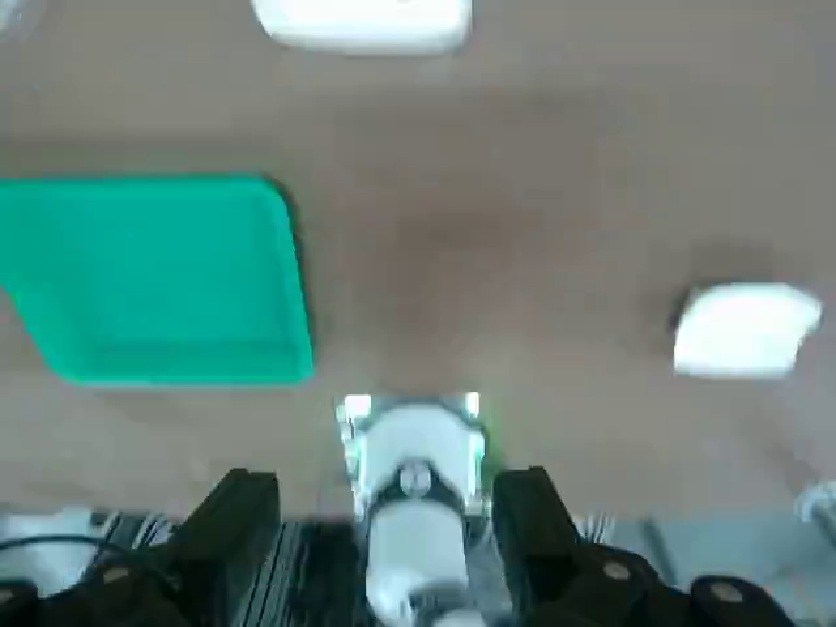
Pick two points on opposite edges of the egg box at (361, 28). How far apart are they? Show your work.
Physical size ≈ 17.1 cm
Edge pixels: (263, 28), (470, 28)
Apparent size = 470 - 263 = 207 px
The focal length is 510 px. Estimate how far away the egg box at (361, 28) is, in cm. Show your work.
Distance from the camera = focal length * physical size / apparent size = 510 * 17.1 / 207 = 42.1 cm
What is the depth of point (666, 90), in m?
0.461
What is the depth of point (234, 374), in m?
0.631
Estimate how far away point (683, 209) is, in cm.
52.6
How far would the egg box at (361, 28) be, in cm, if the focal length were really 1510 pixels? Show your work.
Distance from the camera = focal length * physical size / apparent size = 1510 * 17.1 / 207 = 124.7 cm
